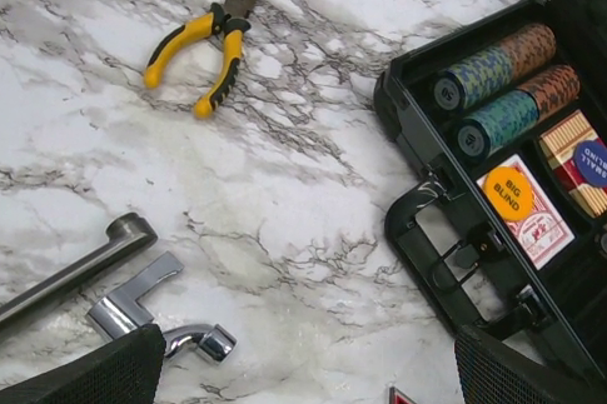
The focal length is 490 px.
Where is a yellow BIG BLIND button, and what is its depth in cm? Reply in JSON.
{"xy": [508, 191], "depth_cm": 41.2}
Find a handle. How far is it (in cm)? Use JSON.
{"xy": [235, 26], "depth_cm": 38.2}
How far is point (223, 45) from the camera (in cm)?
38.0
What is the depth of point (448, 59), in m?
0.419
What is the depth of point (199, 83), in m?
0.375
